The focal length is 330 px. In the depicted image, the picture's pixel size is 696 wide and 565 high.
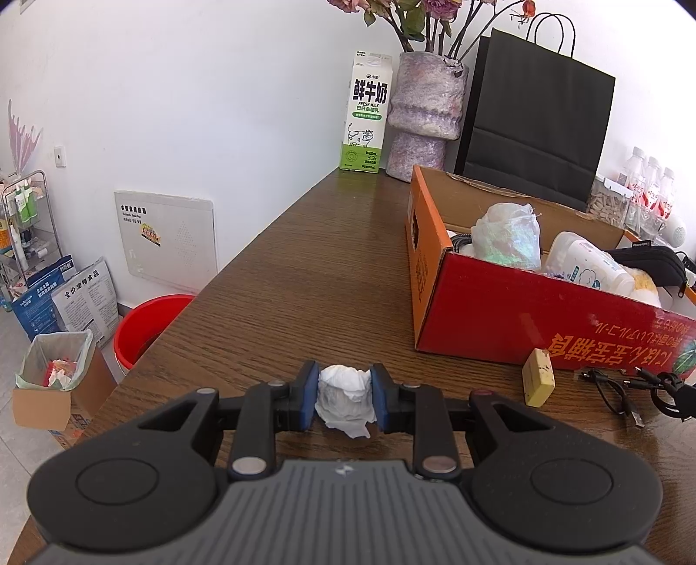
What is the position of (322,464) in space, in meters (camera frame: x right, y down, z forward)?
(-0.005, 0.035, 0.060)

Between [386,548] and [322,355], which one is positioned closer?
[386,548]

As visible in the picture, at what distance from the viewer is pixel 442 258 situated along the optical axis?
161mm

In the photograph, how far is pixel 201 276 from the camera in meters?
0.94

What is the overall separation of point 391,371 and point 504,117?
0.50 metres

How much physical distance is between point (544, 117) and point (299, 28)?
521 millimetres

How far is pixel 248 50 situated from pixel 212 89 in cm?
13.3

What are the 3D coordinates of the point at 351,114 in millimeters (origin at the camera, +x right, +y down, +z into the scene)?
(10, -314, 517)

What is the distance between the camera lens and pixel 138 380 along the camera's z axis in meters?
0.15

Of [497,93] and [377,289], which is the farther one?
[497,93]

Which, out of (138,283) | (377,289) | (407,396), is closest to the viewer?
(407,396)

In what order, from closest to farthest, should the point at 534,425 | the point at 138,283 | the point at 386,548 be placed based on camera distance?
1. the point at 386,548
2. the point at 534,425
3. the point at 138,283

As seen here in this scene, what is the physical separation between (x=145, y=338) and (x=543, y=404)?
3.273 ft

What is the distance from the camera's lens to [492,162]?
49.4cm

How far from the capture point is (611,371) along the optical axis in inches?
7.45

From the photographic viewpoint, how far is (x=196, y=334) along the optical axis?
189 millimetres

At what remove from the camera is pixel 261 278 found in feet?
0.82

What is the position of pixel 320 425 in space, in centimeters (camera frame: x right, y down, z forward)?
(-1.2, 6.6, 14.9)

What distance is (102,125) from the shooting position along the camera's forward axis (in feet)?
2.36

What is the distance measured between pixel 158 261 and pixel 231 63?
66.7cm

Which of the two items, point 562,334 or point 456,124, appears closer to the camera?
point 562,334

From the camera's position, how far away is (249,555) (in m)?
0.04

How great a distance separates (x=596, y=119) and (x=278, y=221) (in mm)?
567
